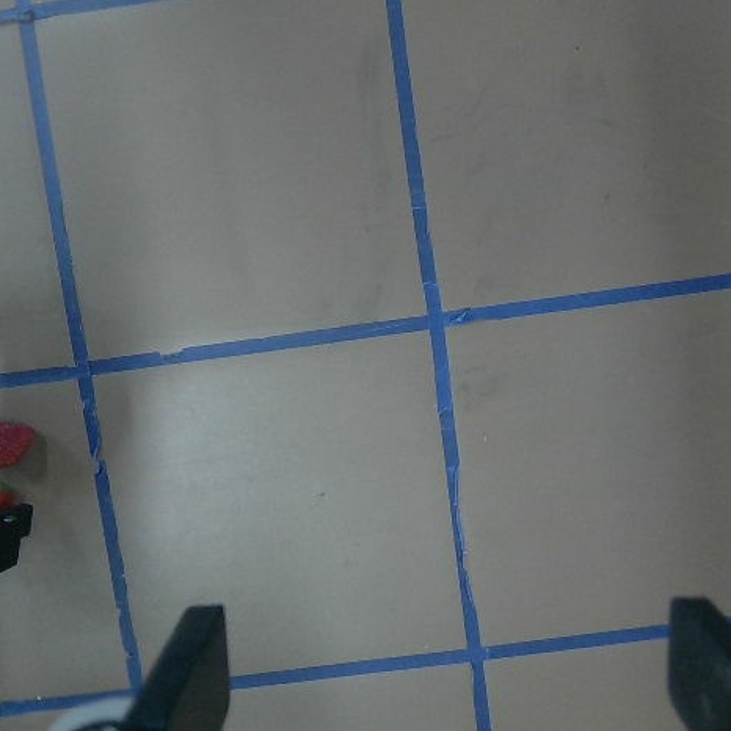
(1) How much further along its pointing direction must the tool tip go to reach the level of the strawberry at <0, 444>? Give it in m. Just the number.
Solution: 0.313
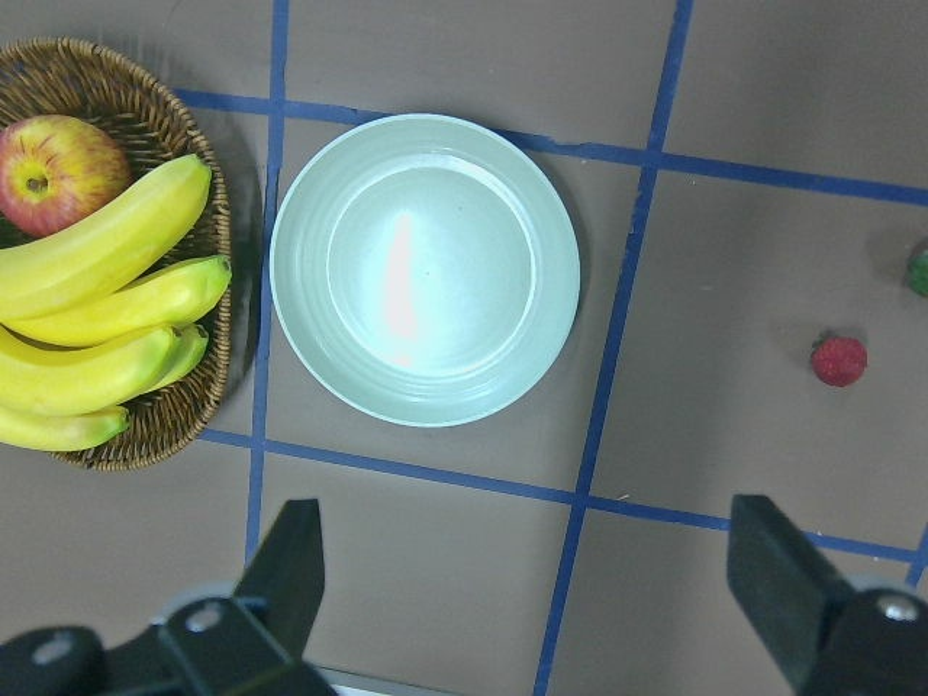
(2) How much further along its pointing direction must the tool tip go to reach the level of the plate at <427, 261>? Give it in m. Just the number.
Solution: 0.295
